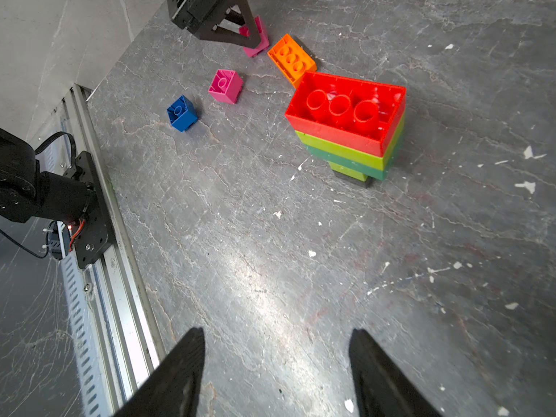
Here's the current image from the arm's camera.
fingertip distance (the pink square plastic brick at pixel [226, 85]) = 291 millimetres.
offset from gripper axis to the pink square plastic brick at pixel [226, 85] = Left: 72 millimetres / up: 71 millimetres.
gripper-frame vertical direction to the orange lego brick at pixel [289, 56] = Up.
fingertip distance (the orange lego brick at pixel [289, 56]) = 282 millimetres.
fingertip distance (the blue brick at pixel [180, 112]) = 317 millimetres.
